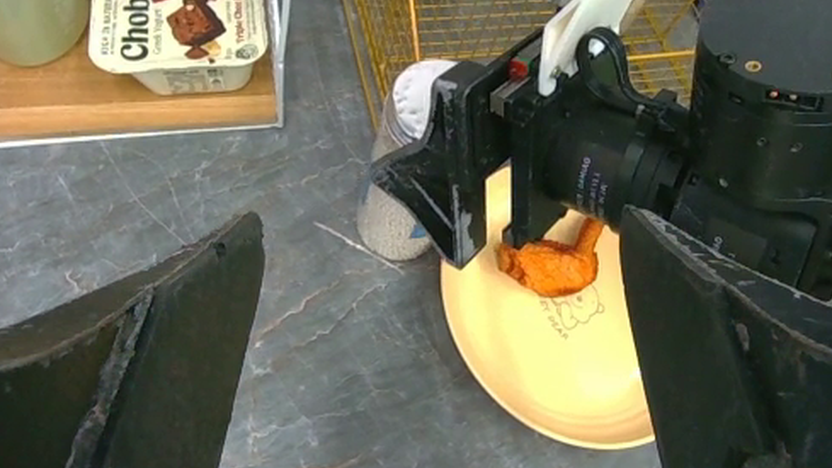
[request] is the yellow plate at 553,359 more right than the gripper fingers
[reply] Yes.
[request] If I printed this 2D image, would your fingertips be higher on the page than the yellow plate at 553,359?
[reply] Yes.
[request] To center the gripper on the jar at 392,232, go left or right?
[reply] left
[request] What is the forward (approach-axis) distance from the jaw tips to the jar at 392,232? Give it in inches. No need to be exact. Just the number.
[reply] 6
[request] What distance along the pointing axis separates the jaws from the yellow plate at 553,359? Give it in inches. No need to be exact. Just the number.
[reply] 4
